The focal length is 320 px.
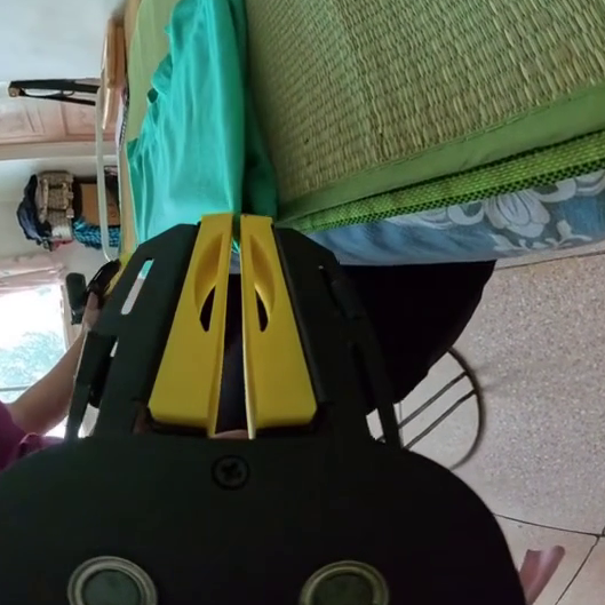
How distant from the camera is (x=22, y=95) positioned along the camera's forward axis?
1.14 metres

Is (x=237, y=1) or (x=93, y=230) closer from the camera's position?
(x=237, y=1)

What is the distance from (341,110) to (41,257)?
13.821 feet

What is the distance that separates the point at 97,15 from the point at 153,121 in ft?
3.42

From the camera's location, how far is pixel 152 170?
67.0 centimetres

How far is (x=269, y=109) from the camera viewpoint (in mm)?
261

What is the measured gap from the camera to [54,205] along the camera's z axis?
7.724 ft

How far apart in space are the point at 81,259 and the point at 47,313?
2.952 ft

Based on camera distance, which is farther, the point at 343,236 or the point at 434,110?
the point at 343,236

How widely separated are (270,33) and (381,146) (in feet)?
0.61

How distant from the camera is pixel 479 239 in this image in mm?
191

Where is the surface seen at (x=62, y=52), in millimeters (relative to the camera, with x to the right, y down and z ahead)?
(-1213, -1251, 976)

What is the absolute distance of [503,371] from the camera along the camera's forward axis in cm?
79.9

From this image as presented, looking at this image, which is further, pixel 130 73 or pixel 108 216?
pixel 108 216

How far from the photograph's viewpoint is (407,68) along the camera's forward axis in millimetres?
145

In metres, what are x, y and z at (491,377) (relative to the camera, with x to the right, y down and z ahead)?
(0.525, 0.228, 0.834)

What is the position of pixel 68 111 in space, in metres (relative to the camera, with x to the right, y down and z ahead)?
(-1.728, -1.364, 1.646)

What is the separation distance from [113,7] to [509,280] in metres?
1.82

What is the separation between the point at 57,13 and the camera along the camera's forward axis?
0.72 m

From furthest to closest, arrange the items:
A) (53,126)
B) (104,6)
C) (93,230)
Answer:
(93,230), (53,126), (104,6)

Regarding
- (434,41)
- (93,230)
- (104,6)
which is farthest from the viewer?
(93,230)

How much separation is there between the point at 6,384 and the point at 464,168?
511.9 centimetres

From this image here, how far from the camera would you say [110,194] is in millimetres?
2839
